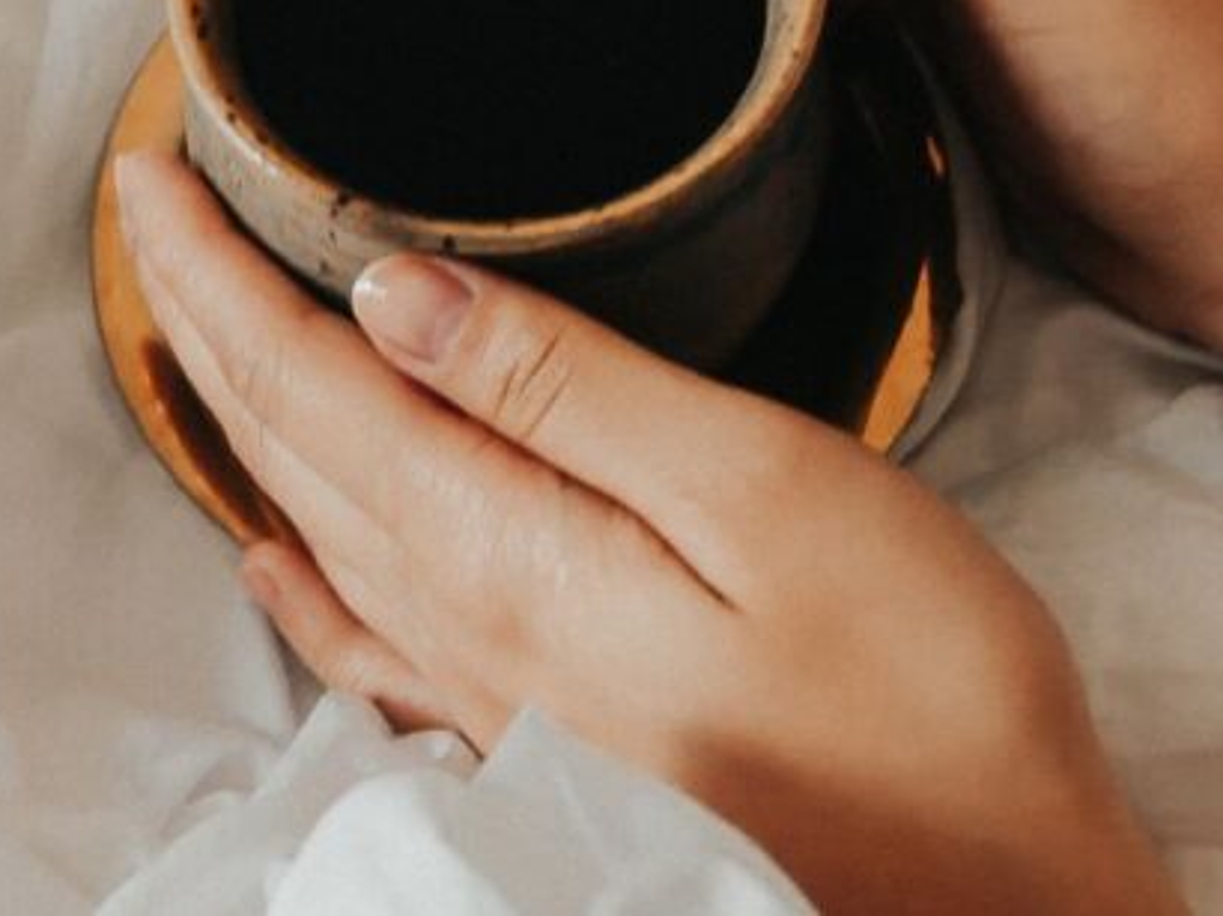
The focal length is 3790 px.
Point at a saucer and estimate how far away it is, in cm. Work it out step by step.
Pixel: (806, 350)
Edge pixels: (99, 332), (994, 252)
Apparent span = √((994 − 99)² + (332 − 252)²) = 899 px
Real span ≈ 13.5 cm
Depth = focal length × real span ÷ apparent span = 3790 × 13.5 ÷ 899 = 56.9 cm
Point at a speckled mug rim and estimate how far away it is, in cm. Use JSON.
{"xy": [553, 225], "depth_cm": 48.3}
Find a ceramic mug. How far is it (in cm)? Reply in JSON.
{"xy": [651, 228], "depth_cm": 48.5}
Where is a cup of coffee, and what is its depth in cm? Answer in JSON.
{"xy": [520, 13], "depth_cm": 51.6}
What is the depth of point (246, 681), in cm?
56.2
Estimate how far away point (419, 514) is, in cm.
52.8
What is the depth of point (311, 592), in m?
0.558
